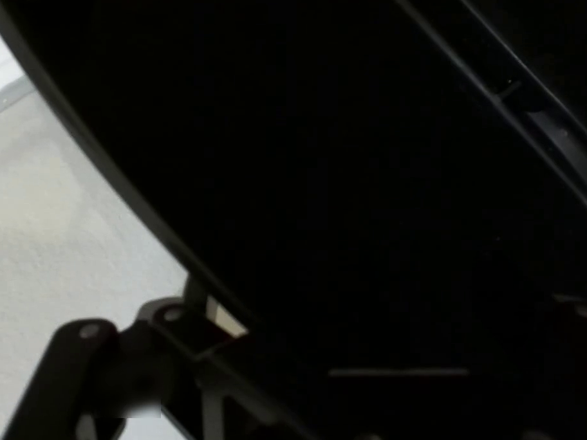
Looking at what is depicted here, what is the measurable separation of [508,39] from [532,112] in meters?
0.05

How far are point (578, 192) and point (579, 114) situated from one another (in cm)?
5.1

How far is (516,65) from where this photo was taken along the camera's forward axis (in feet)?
1.03

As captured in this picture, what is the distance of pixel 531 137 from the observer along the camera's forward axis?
1.074 feet

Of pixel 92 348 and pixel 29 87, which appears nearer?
pixel 92 348

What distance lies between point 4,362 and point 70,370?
15.5cm

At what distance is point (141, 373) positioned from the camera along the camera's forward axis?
0.359 ft

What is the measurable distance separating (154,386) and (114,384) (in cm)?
1.0

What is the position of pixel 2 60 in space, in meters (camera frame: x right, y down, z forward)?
(-0.167, -0.092, 0.259)

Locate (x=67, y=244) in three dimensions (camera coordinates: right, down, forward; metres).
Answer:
(-0.117, 0.012, 0.235)

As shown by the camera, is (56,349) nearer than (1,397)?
Yes

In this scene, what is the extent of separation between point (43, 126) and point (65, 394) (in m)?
0.21

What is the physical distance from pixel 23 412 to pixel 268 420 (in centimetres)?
4.3

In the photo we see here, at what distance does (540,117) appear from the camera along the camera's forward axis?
326 millimetres

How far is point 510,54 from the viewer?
1.024 ft

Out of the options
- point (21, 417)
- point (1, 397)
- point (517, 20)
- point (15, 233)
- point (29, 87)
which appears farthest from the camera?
point (517, 20)

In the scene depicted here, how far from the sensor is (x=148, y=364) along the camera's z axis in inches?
4.30

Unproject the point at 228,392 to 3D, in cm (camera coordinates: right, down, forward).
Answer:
(-1.2, 3.3, 8.8)

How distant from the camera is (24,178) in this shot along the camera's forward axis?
0.791ft

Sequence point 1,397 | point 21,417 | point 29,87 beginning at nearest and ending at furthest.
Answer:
point 21,417, point 1,397, point 29,87

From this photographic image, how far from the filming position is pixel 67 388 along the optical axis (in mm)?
85

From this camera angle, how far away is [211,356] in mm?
91

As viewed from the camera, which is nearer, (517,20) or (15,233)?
(15,233)
